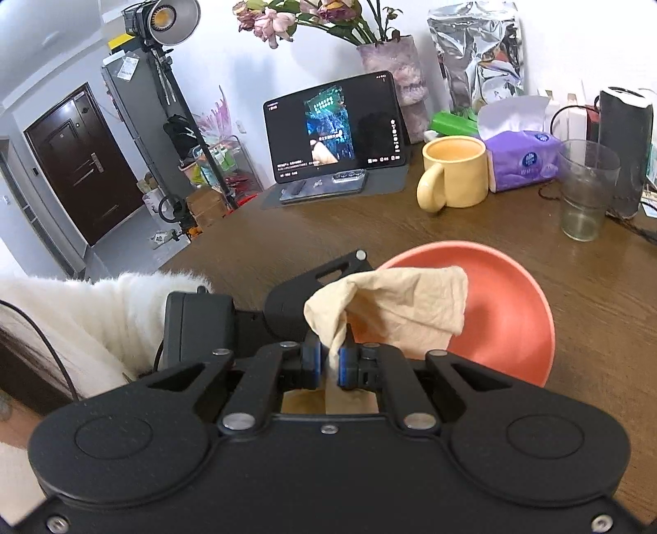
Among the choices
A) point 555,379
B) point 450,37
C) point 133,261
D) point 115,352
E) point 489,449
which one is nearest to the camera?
point 489,449

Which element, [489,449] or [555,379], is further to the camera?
[555,379]

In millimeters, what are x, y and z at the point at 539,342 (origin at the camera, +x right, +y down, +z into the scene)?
(136, 53, 160)

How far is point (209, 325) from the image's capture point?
0.13 metres

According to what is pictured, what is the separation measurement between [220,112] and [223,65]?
0.41m

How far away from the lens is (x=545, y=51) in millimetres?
354

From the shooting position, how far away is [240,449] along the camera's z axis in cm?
4.8

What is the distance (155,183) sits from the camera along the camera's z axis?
125.85 inches

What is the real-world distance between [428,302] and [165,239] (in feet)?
9.33

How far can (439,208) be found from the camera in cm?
41.0

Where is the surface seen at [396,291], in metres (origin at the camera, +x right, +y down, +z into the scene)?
(0.027, 0.012, 0.123)

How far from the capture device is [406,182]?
0.51 meters

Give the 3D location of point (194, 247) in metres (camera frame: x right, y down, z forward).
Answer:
(-0.283, -0.027, 0.594)

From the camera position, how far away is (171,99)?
86.77 inches

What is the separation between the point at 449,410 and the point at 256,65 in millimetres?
1435

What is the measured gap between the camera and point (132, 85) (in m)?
1.93

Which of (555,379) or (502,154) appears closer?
(555,379)

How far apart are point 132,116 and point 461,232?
2843 mm

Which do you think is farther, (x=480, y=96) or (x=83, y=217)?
(x=83, y=217)

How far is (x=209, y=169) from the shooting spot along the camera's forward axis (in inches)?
79.35

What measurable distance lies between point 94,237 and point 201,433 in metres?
4.98

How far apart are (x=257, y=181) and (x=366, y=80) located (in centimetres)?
152.1

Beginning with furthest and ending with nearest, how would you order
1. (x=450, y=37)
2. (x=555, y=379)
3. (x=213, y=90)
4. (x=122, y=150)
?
(x=122, y=150) > (x=213, y=90) > (x=450, y=37) > (x=555, y=379)
